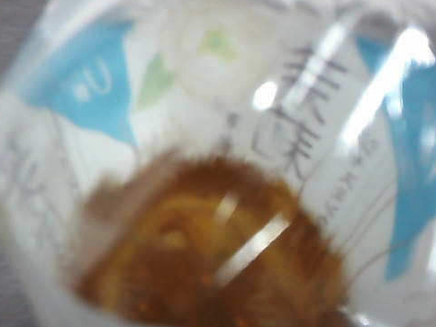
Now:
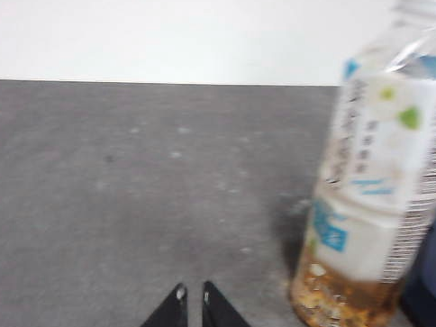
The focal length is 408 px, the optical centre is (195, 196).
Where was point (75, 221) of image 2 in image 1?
out of view
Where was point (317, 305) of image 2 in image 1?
out of view
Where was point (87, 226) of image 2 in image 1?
out of view
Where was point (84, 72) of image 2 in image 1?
out of view
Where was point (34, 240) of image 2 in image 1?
out of view
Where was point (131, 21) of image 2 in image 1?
out of view
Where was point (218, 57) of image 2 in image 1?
out of view
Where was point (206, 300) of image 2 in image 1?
on the gripper
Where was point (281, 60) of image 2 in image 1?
out of view
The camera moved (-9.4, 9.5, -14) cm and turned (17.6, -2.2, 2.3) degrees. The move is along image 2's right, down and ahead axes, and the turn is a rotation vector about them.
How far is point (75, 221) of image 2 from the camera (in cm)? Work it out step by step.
Match in image 1: out of view, so can't triangulate
Estimated depth ≈ 36.2 cm
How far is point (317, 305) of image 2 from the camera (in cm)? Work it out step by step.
Match in image 1: out of view, so can't triangulate
Estimated depth ≈ 26.6 cm
